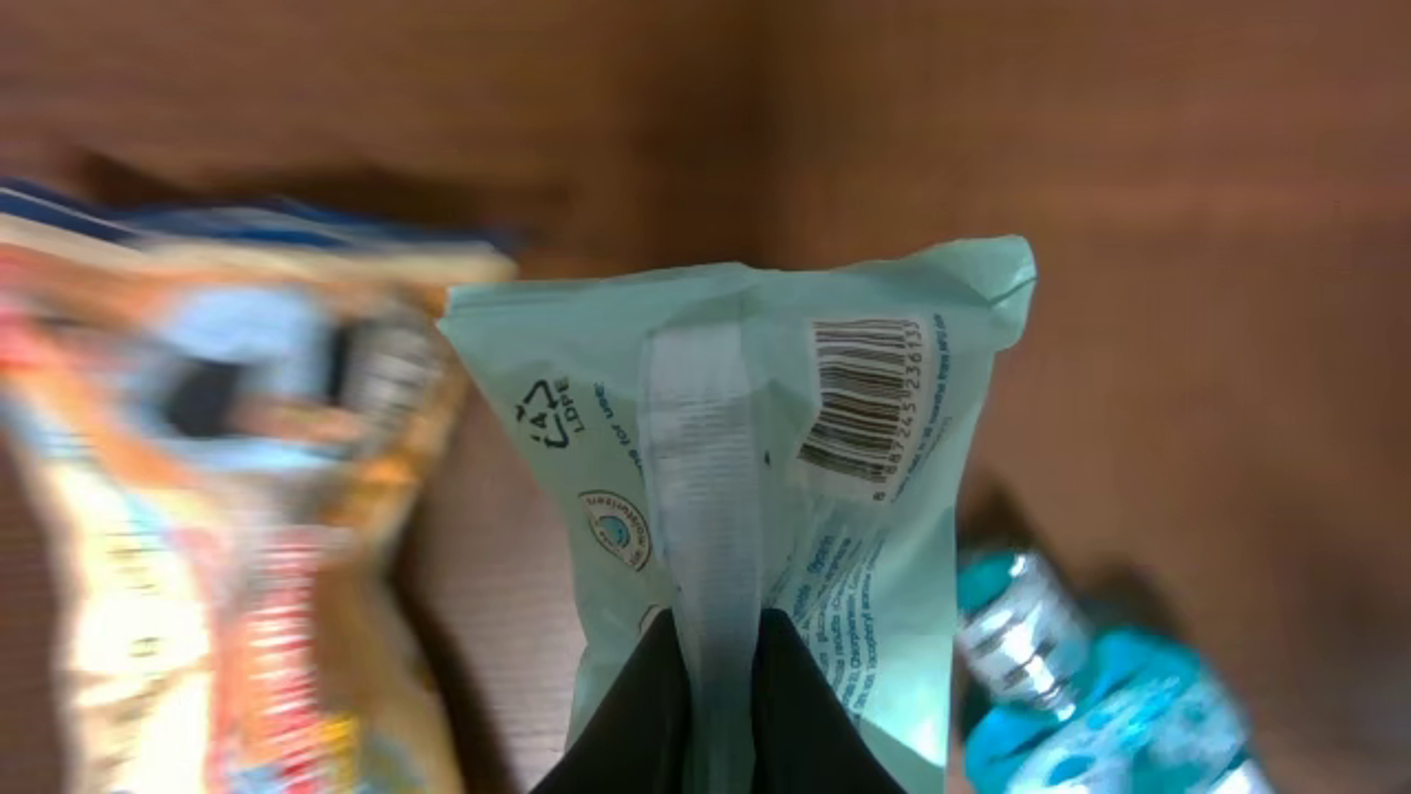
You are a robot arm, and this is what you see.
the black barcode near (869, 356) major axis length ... 21 mm
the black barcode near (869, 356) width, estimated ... 12 mm
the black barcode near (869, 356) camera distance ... 97 mm
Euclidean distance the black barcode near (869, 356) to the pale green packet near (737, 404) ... 20 mm
